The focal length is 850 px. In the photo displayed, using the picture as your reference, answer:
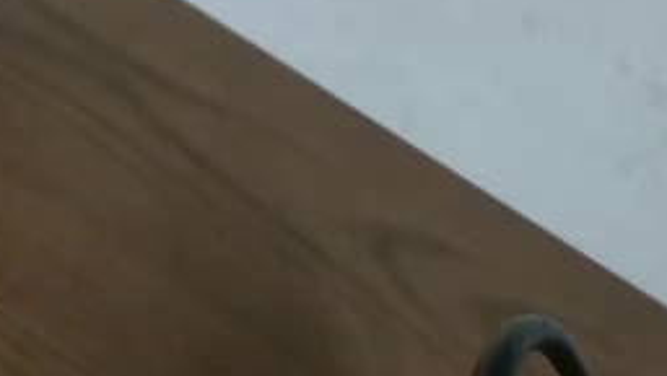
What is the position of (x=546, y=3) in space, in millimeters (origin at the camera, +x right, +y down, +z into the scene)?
(132, -114, 508)

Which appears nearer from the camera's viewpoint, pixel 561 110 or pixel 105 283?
pixel 105 283

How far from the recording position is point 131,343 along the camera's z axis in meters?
0.432

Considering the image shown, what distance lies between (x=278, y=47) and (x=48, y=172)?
0.643ft

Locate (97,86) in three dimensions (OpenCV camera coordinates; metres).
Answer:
(-0.142, -0.062, 0.538)

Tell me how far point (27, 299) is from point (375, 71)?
0.272m

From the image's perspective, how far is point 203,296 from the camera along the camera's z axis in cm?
46.4

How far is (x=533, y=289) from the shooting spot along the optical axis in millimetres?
556

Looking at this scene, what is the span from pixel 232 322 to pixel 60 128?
0.154 meters

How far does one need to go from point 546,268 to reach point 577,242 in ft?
0.127

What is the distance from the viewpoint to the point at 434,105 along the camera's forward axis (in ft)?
1.909

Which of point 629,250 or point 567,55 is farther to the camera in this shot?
point 629,250

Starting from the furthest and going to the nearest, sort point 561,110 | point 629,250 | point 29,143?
point 629,250 > point 561,110 > point 29,143

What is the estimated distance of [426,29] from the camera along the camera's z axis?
0.553 m

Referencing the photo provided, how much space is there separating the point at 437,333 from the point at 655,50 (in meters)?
0.217

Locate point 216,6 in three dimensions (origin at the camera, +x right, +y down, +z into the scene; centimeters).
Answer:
(-8.0, -12.9, 61.3)

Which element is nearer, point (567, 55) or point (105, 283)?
point (105, 283)

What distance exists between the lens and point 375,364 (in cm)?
47.2

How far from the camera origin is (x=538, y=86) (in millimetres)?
541

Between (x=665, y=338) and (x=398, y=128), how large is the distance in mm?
241

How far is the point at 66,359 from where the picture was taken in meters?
0.416

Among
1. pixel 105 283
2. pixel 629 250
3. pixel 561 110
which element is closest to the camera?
pixel 105 283

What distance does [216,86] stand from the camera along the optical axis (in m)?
0.574
